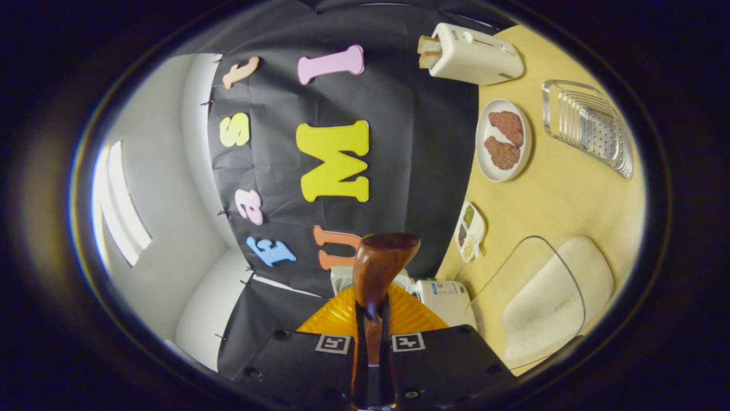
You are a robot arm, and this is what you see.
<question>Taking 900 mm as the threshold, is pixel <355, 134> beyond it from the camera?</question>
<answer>nope</answer>
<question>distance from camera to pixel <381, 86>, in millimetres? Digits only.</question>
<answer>540</answer>
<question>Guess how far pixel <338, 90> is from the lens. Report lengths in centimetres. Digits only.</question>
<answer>58.4</answer>
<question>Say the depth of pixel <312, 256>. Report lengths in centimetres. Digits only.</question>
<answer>92.0</answer>
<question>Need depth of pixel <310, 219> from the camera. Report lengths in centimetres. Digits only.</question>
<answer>87.9</answer>
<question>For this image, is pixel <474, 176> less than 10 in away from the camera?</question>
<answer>nope</answer>
